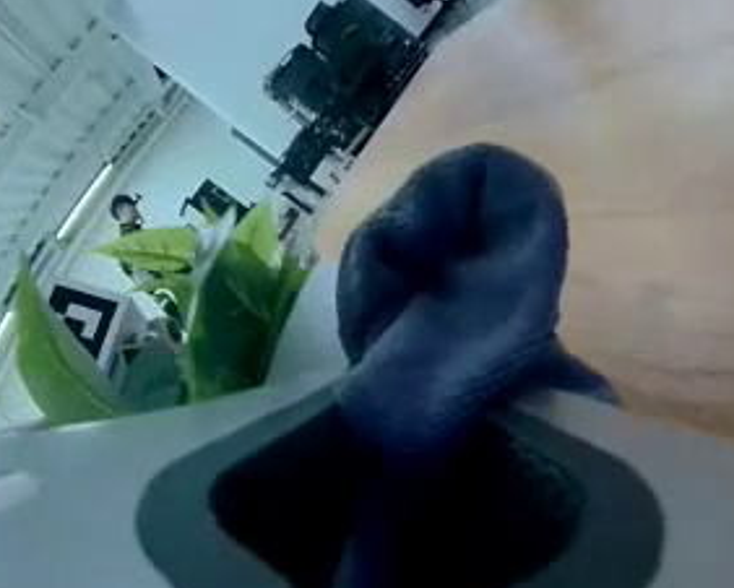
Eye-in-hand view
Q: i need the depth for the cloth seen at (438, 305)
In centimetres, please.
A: 8.6 cm.
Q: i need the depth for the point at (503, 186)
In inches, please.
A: 3.1 in.
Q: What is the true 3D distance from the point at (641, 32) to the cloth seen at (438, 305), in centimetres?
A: 36.2 cm.
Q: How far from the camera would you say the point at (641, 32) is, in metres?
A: 0.247 m.
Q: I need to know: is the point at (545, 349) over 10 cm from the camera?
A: No.
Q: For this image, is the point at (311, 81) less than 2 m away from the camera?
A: No.
